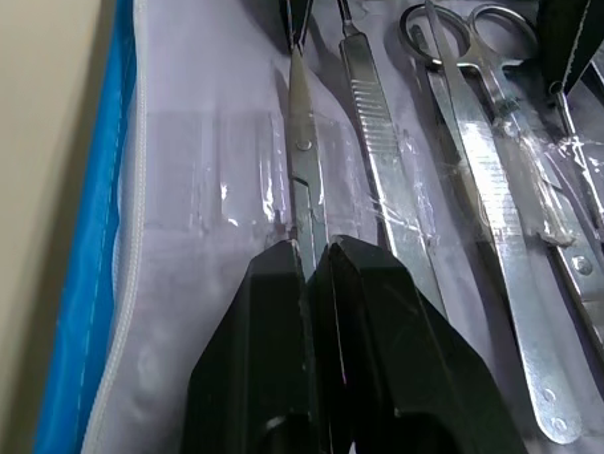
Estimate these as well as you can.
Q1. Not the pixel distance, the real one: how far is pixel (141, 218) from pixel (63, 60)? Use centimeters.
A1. 7.2

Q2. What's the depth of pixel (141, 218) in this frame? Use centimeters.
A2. 10.9

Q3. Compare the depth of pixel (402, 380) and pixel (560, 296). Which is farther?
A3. pixel (560, 296)

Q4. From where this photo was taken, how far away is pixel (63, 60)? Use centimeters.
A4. 14.9

